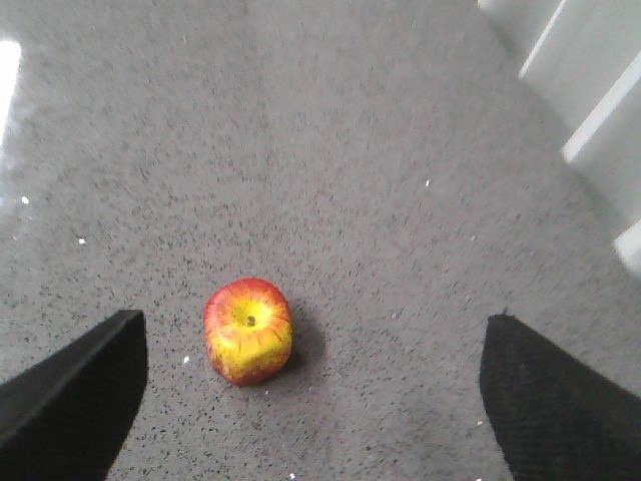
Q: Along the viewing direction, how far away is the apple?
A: 350 millimeters.
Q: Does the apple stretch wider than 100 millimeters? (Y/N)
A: N.
